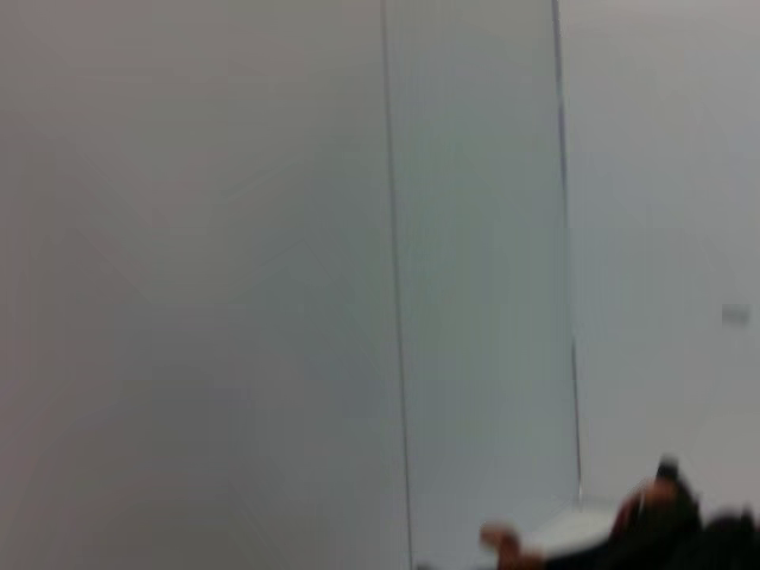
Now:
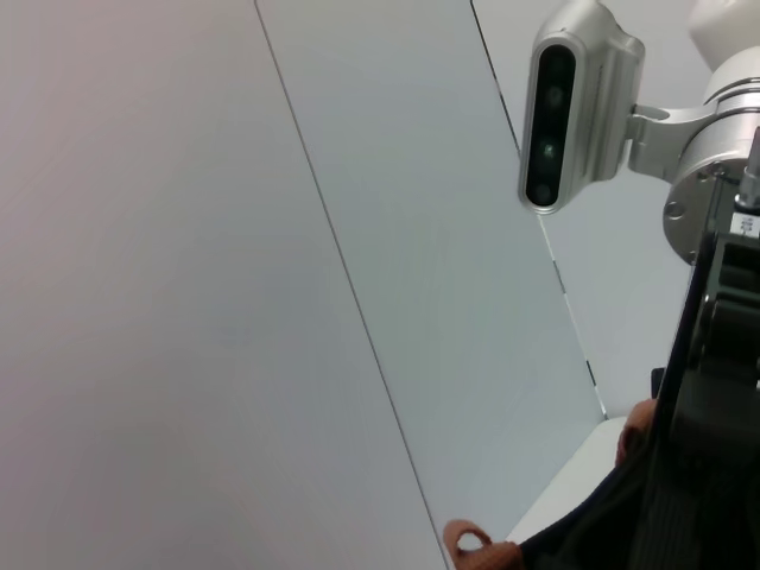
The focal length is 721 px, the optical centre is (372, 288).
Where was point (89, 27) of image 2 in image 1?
[250, 63]
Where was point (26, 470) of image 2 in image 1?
[92, 414]
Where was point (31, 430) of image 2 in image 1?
[106, 381]
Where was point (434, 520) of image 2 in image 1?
out of view
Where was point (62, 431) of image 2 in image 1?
[129, 390]
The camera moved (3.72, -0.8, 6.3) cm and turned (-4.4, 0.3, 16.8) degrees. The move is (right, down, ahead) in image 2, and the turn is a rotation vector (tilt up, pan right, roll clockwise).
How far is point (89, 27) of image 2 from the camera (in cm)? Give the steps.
In image 1: (250, 63)
Lens distortion: small
Without the rotation = (250, 63) rotated by (4.4, -0.3, -16.8) degrees = (173, 48)
Shift in x = 173 - 89 = 84 px
Pixels from centre = 173 - 372 = -199 px
Depth = (focal length * move right - pixels from centre * move ahead) / shift = (721 * 3.72 - (-199) * 6.3) / 84 = (2682.12 - (-1253.7)) / 84 = 3935.82 / 84 = 46.9 cm
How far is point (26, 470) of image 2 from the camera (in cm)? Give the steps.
In image 1: (92, 414)
Lens distortion: small
Without the rotation = (92, 414) rotated by (4.4, -0.3, -16.8) degrees = (132, 433)
Shift in x = 132 - 26 = 106 px
Pixels from centre = 132 - 372 = -240 px
Depth = (focal length * move right - pixels from centre * move ahead) / shift = (721 * 3.72 - (-240) * 6.3) / 106 = (2682.12 - (-1512)) / 106 = 4194.12 / 106 = 39.6 cm
